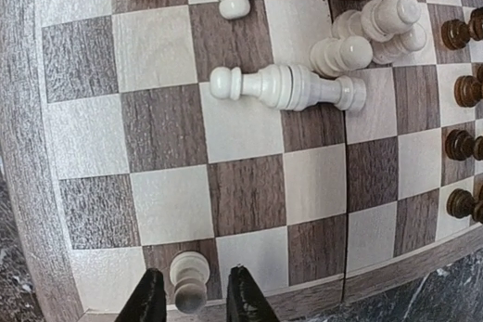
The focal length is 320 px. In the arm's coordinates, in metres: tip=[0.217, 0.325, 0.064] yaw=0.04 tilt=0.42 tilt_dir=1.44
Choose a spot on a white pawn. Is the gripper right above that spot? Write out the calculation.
White pawn: at (188, 279)
Spot straight below the gripper: (194, 272)
Error right in the image ~ -0.002 m
Error up in the image ~ -0.004 m
Image right, in the arm's axes = (cos(yaw), sin(yaw)) = (cos(0.04), sin(0.04)) = (0.999, 0.040)
Image up, in the arm's axes = (-sin(yaw), cos(yaw)) = (-0.040, 0.999)
Move = error right * image right + error up * image up = -0.002 * (0.999, 0.040) + (-0.004) * (-0.040, 0.999) = (-0.002, -0.004) m
New position = tip + move = (0.217, 0.325) + (-0.002, -0.004) = (0.215, 0.321) m
Length of the move = sqrt((-0.002)**2 + (-0.004)**2) = 0.004 m
Lined up (within 0.02 m)? 0.004 < 0.02, so yes
